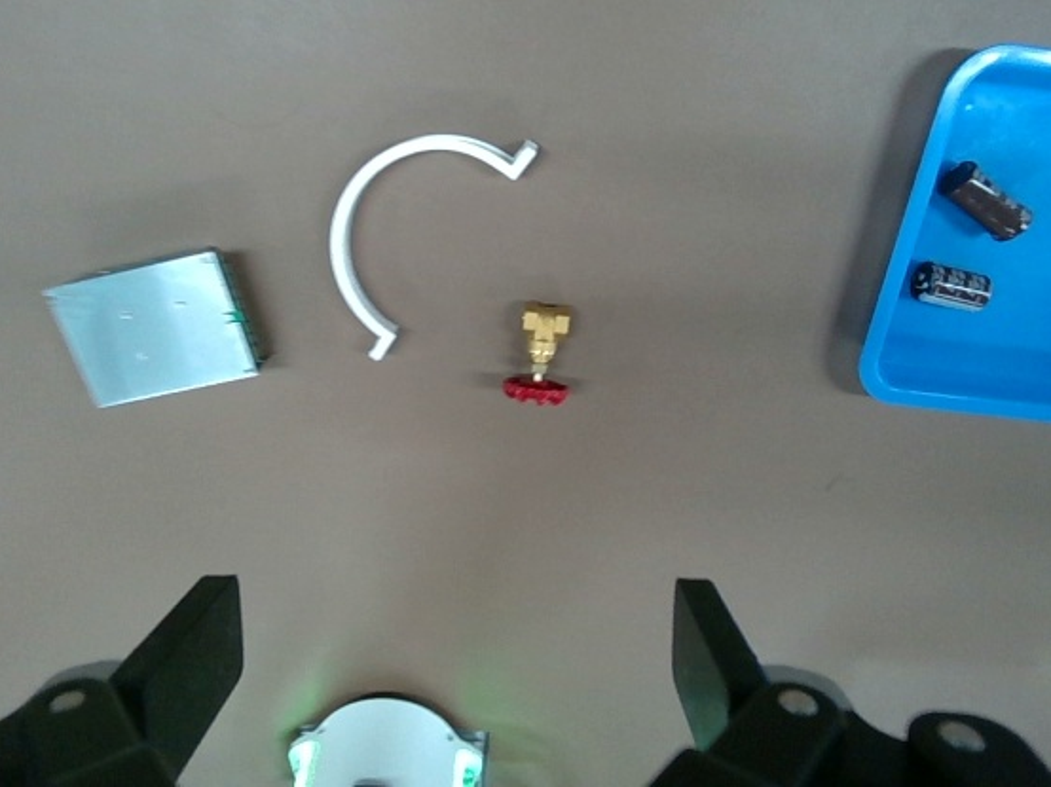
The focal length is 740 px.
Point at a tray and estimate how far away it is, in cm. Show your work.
Pixel: (1021, 109)
Opposite edges: (979, 411), (1020, 45)
Size in pixels = sqrt((1020 - 979)^2 + (411 - 45)^2) = 368 px
Real size: about 26.8 cm
Distance from the camera = focal length * real size / size in pixels = 740 * 26.8 / 368 = 53.9 cm
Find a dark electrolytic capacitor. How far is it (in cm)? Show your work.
Pixel: (962, 184)
Opposite edges: (951, 171), (1021, 231)
Size in pixels = sqrt((1021 - 951)^2 + (231 - 171)^2) = 92 px
Real size: about 6.7 cm
Distance from the camera = focal length * real size / size in pixels = 740 * 6.7 / 92 = 53.9 cm
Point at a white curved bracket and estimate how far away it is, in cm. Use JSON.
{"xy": [511, 165], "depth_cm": 51.4}
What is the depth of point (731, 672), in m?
0.116
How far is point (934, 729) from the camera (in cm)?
9.7
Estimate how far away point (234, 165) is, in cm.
53.8
